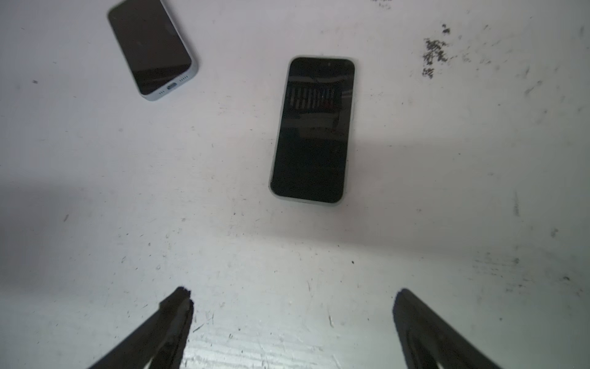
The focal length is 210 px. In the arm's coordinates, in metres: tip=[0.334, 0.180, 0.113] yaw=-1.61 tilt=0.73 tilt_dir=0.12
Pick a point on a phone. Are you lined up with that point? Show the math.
Phone: at (312, 142)
Where the gripper would land if lowered vertically: (307, 268)
Offset right in the picture ≈ 0.009 m
Offset up in the picture ≈ 0.113 m
Picture right, in the arm's axes = (cos(yaw), sin(yaw)) = (cos(-1.61), sin(-1.61)) = (-0.039, -0.999)
Picture up, in the arm's axes = (-sin(yaw), cos(yaw)) = (0.999, -0.039)
Move = offset right × picture right + offset up × picture up = 0.009 × (-0.039, -0.999) + 0.113 × (0.999, -0.039) = (0.113, -0.013) m
New position = tip + move = (0.334, 0.180) + (0.113, -0.013) = (0.447, 0.167) m
Distance to move = √(0.113² + (-0.013)²) = 0.114 m
Lined up (within 0.02 m)? 0.114 ≥ 0.02, so no
